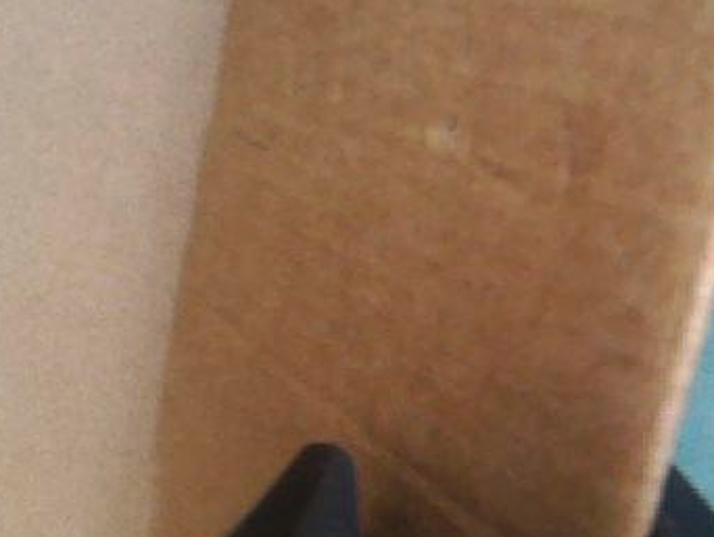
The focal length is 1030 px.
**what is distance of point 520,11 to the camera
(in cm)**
Looks like 10.3 cm.

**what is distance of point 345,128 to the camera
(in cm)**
Looks like 13.5 cm.

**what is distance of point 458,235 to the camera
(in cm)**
Looks like 11.1 cm.

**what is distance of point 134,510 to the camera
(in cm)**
Looks like 20.7 cm.

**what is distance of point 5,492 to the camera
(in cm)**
Looks like 21.0 cm.

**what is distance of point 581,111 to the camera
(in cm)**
Looks like 9.5 cm.

